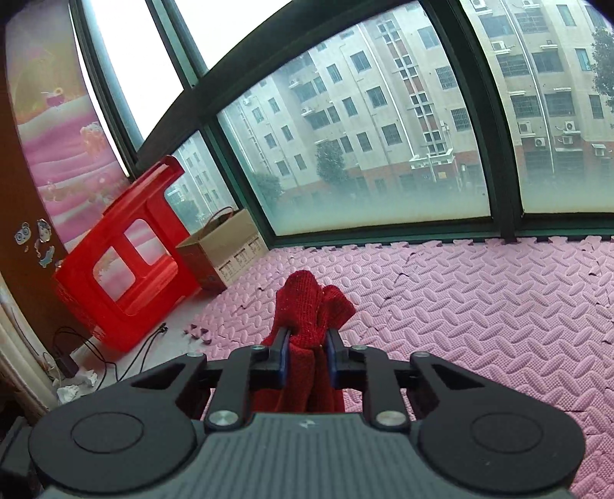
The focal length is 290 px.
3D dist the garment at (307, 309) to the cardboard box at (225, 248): 569mm
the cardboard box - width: 206mm
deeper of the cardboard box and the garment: the cardboard box
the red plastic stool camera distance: 591mm
